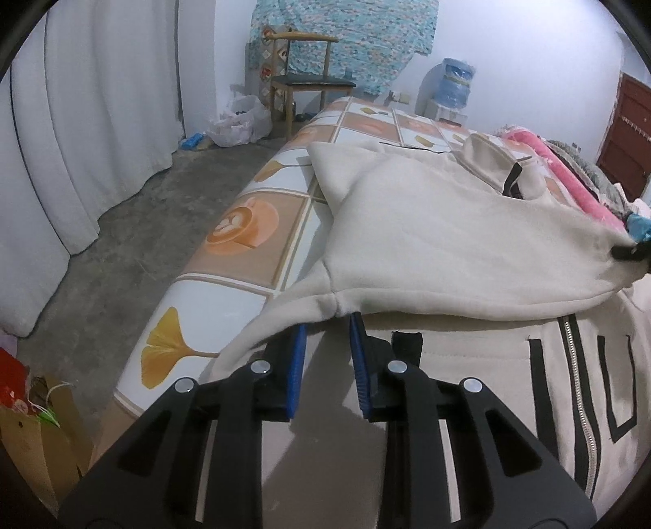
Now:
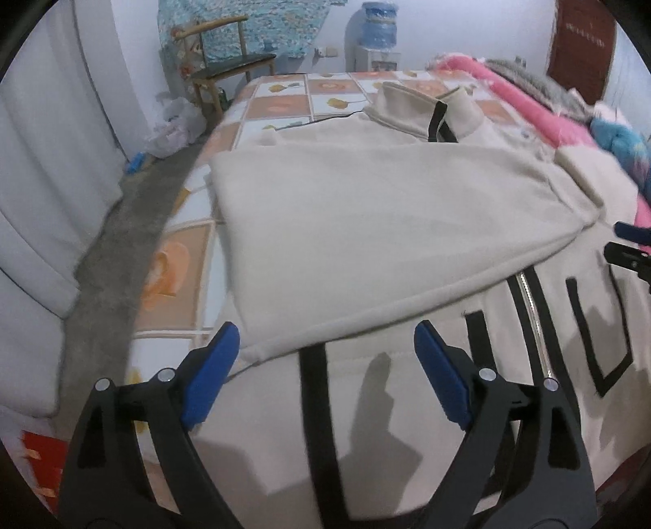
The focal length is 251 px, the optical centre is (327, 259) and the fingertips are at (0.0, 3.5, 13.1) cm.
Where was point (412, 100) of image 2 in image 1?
[495, 156]
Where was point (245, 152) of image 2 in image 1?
[348, 149]
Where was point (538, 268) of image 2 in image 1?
[579, 320]
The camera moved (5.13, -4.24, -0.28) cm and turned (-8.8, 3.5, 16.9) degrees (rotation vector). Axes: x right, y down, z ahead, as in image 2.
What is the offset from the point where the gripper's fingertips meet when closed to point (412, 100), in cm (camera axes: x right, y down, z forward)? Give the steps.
In image 1: (495, 156)
Lens distortion: too large to triangulate
Depth by eye ~ 24.2 cm
Right of the camera ~ 10.1 cm
Down from the camera ~ -18.9 cm
Offset = (right, down, depth) - fingertips = (10.1, -18.9, 24.2) - (0.0, 3.5, 13.1) = (10.1, -22.4, 11.1) cm
Would the fingertips close on that exact spot? no
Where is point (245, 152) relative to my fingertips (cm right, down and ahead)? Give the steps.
In image 1: (348, 149)
Lens distortion: significant, but it mostly cancels in the depth
Corrected for the turn = (348, 149) rotated by (8.8, -3.5, -16.9) degrees = (292, 101)
Disparity in y = 101 - 152 = -51 px
Pixels from centre = 101 - 259 = -158 px
Depth = (focal length * move down - pixels from centre * move ahead) / disparity = (251 * (-4.24) - (-158) * (-0.28)) / (-51) = (-1064.24 - 44.24) / (-51) = -1108.48 / (-51) = 21.7 cm
Right of the camera ~ -7.9 cm
Down from the camera ~ -10.3 cm
Offset = (right, down, depth) - fingertips = (-7.9, -10.3, 21.7) - (0.0, 3.5, 13.1) = (-7.9, -13.8, 8.6) cm
Would the fingertips close on that exact spot? no
